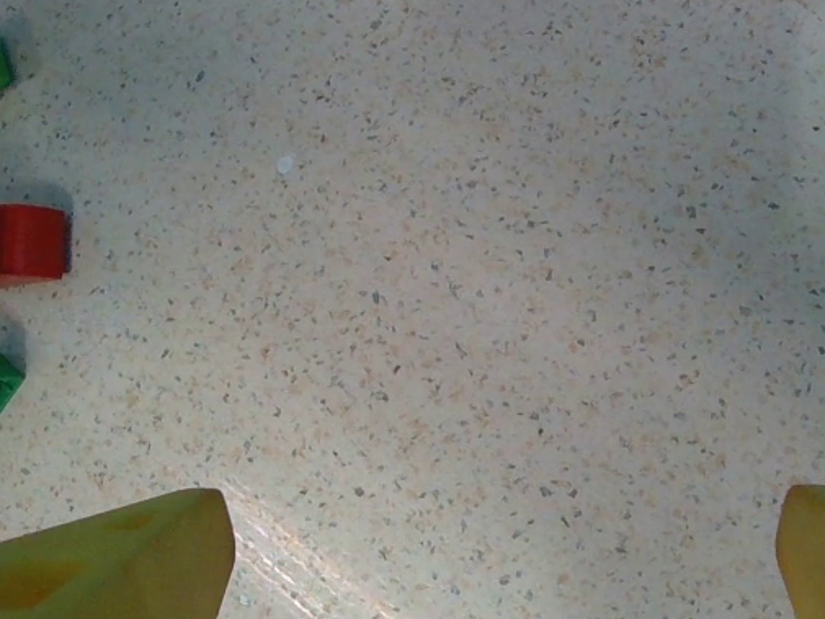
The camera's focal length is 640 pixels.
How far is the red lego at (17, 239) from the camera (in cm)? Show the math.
Physical size ≈ 3.4 cm
Endpoints: (17, 204), (17, 285)
Size in pixels = 285 − 204 = 81 px
Depth = focal length × physical size ÷ size in pixels = 640 × 3.4 ÷ 81 = 26.9 cm
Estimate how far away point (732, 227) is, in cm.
22.8
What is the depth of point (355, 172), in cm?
26.3
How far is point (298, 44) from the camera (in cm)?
27.9
